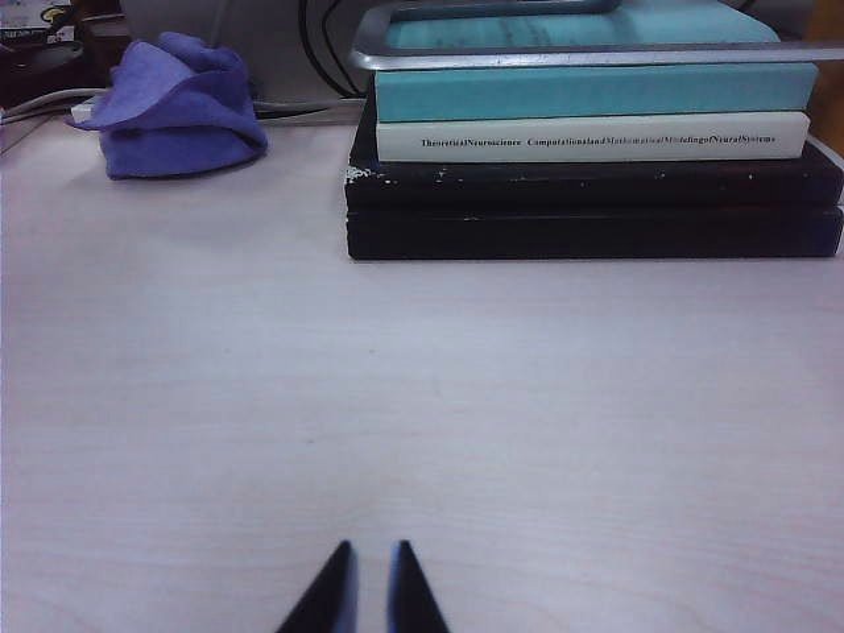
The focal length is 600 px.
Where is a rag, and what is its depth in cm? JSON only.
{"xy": [178, 104], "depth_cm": 44.2}
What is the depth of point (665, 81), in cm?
34.6
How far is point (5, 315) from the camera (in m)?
0.336
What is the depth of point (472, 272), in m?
0.357
